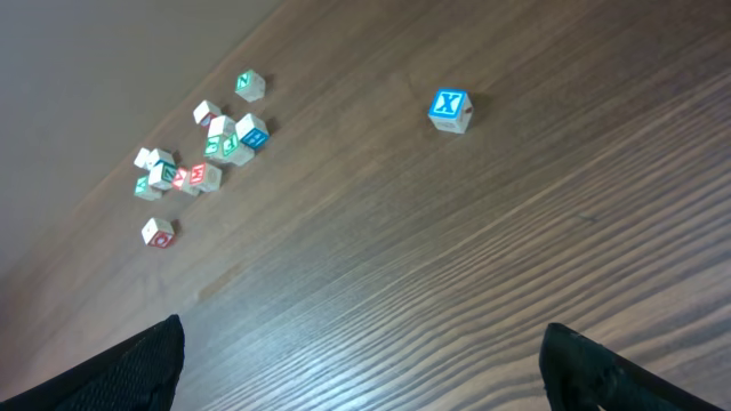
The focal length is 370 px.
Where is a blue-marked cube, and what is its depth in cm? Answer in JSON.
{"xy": [450, 112], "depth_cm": 34.5}
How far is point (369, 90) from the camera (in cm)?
44.5
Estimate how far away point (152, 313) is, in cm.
52.1
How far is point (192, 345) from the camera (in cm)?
46.1
